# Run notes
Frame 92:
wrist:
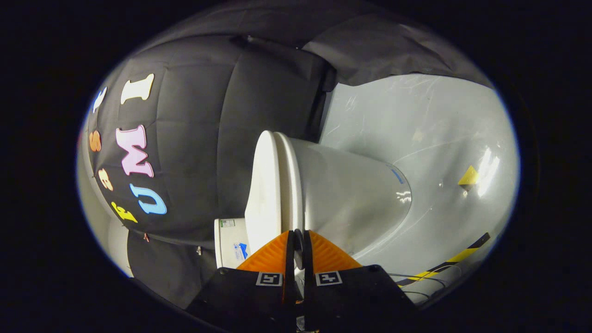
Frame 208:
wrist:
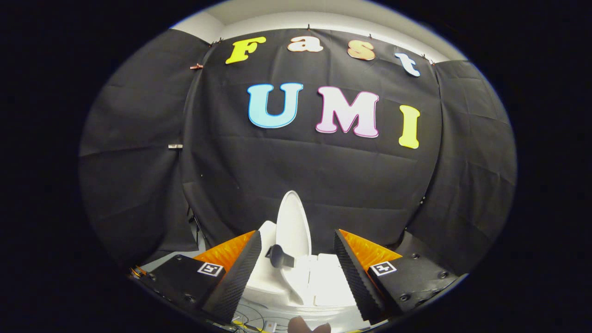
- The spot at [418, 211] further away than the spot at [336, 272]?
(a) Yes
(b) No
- a
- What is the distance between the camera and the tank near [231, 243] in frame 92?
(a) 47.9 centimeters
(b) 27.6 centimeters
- a
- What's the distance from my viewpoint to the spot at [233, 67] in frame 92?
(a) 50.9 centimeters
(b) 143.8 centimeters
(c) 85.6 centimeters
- a
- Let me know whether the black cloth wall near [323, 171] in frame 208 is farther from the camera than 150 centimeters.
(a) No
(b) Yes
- a
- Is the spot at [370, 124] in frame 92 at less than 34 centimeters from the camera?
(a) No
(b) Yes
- a
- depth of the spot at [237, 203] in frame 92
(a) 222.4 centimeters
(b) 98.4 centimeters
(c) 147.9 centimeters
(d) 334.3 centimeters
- b
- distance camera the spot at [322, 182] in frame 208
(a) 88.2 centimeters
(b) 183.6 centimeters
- a
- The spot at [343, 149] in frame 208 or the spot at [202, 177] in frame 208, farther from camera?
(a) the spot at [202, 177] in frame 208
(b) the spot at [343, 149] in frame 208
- a
